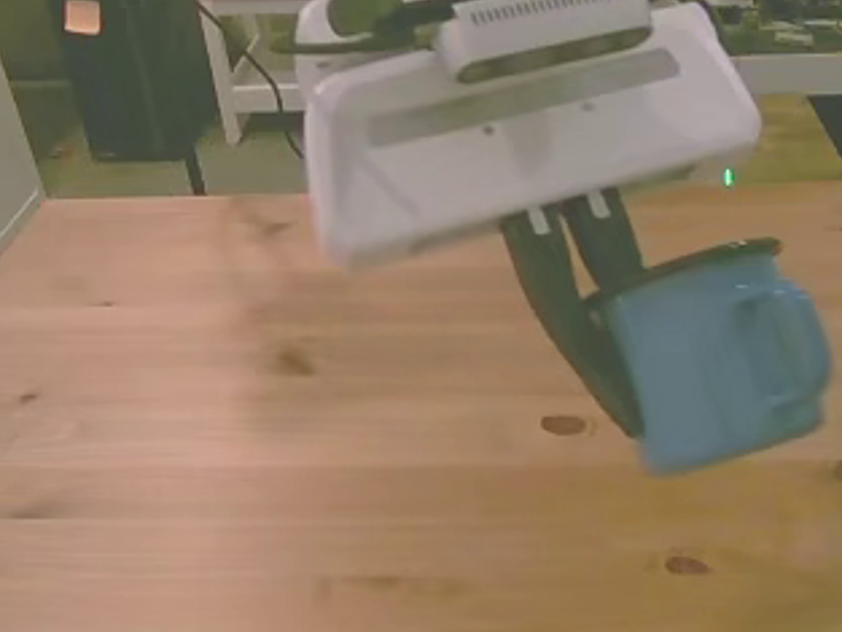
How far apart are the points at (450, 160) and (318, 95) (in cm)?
5.9
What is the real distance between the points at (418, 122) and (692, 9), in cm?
15.1
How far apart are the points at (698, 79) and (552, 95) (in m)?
0.068
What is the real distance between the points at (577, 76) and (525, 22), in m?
0.034
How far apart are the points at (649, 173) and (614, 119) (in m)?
0.040
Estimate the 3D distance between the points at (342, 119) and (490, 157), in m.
0.062
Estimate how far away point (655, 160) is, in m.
0.457
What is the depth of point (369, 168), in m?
0.427
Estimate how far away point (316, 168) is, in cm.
42.0
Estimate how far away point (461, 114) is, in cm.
44.5
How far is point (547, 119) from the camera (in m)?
0.450
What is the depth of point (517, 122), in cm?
44.7
